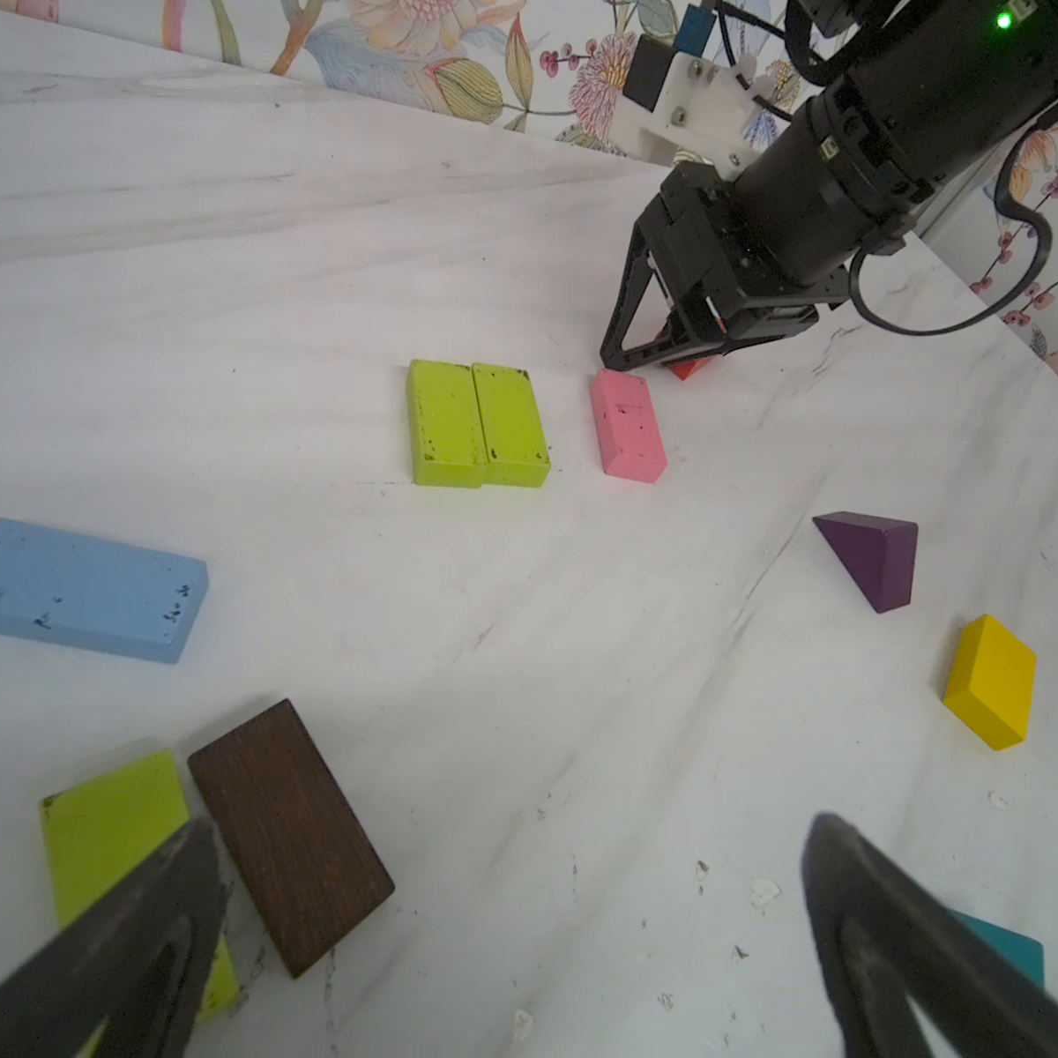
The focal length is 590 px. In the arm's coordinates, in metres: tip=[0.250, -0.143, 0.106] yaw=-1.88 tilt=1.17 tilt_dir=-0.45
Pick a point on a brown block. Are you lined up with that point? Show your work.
Brown block: at (288, 836)
Going straight down, the gripper lands at: (401, 933)
Error right in the picture ≈ -0.035 m
Error up in the picture ≈ 0.018 m
Picture right, in the arm's axes = (cos(yaw), sin(yaw)) = (cos(-1.88), sin(-1.88)) = (-0.304, -0.953)
Picture up, in the arm's axes = (-sin(yaw), cos(yaw)) = (0.953, -0.304)
Move = error right × picture right + error up × picture up = -0.035 × (-0.304, -0.953) + 0.018 × (0.953, -0.304) = (0.028, 0.028) m
Target = tip + move = (0.250, -0.143) + (0.028, 0.028) = (0.278, -0.115) m
Length of the move = √(0.028² + 0.028²) = 0.040 m
Lined up (within 0.02 m)? 0.040 ≥ 0.02, so no
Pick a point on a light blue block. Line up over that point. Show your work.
Light blue block: at (75, 589)
Going straight down, the gripper lands at: (401, 933)
Error right in the picture ≈ -0.108 m
Error up in the picture ≈ 0.077 m
Picture right, in the arm's axes = (cos(yaw), sin(yaw)) = (cos(-1.88), sin(-1.88)) = (-0.304, -0.953)
Picture up, in the arm's axes = (-sin(yaw), cos(yaw)) = (0.953, -0.304)
Move = error right × picture right + error up × picture up = -0.108 × (-0.304, -0.953) + 0.077 × (0.953, -0.304) = (0.106, 0.080) m
Target = tip + move = (0.250, -0.143) + (0.106, 0.080) = (0.356, -0.063) m
Length of the move = √(0.106² + 0.080²) = 0.133 m
Lined up before the move (within 0.02 m)? 0.133 ≥ 0.02, so no
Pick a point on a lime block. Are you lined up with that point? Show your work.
Lime block: at (112, 825)
Going straight down, the gripper lands at: (401, 933)
Error right in the picture ≈ -0.077 m
Error up in the picture ≈ 0.018 m
Picture right, in the arm's axes = (cos(yaw), sin(yaw)) = (cos(-1.88), sin(-1.88)) = (-0.304, -0.953)
Picture up, in the arm's axes = (-sin(yaw), cos(yaw)) = (0.953, -0.304)
Move = error right × picture right + error up × picture up = -0.077 × (-0.304, -0.953) + 0.018 × (0.953, -0.304) = (0.041, 0.068) m
Target = tip + move = (0.250, -0.143) + (0.041, 0.068) = (0.291, -0.075) m
Length of the move = √(0.041² + 0.068²) = 0.079 m
Lined up (within 0.02 m)? 0.079 ≥ 0.02, so no
